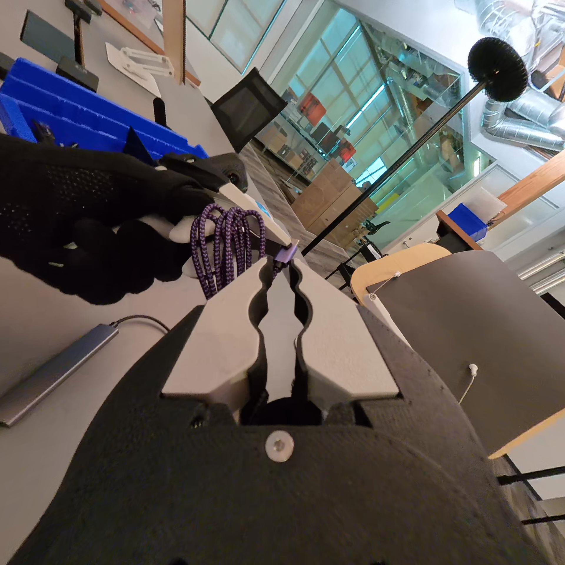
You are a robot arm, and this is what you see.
What's the camera depth reading for the surface at (223,191)?
Answer:
16.6 centimetres
Please tell me the depth of the surface at (504,452) as seen from the camera.
Answer:
32.2 centimetres
Distance of the surface at (497,182) from the lens?
Answer:
327.0 centimetres
